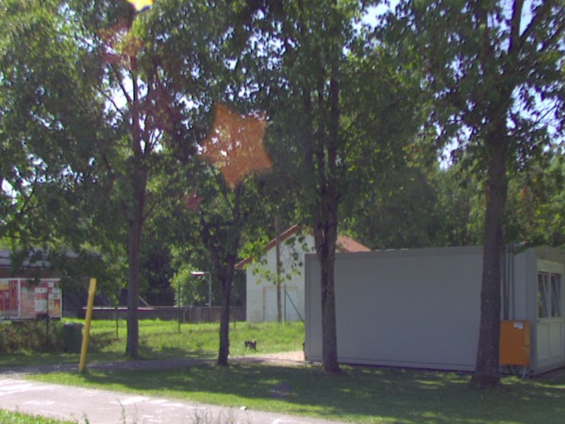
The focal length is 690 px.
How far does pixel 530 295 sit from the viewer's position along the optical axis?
1580 cm

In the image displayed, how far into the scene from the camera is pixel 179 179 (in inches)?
691

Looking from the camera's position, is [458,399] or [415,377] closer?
[458,399]

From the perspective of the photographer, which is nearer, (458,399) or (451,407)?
(451,407)

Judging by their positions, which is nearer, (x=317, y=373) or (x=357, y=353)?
(x=317, y=373)

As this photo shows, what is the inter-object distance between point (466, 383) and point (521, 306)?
2411 mm

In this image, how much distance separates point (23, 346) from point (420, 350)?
1461 centimetres

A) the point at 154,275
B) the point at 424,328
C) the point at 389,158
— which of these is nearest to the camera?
the point at 389,158

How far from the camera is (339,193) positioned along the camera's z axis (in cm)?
1429

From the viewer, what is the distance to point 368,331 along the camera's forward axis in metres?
17.9

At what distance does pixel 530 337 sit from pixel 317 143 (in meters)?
6.51

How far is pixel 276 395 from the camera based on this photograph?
10872 mm

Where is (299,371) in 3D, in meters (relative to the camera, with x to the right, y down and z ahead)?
(0.39, 3.64, 16.00)

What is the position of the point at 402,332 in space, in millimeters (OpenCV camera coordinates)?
(3004, 2942, 17358)

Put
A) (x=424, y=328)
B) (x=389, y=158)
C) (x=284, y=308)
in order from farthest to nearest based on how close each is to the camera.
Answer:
(x=284, y=308) > (x=424, y=328) > (x=389, y=158)

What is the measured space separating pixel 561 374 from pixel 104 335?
17593 mm

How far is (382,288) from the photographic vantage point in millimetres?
17831

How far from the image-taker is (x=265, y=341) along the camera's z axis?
28103 millimetres

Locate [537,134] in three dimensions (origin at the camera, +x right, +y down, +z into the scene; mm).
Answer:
(4272, -1230, 12182)

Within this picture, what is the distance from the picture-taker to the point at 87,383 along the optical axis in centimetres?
1181

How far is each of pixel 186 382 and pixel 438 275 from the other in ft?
23.1

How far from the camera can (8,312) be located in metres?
32.1

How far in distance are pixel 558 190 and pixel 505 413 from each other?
6.93 m
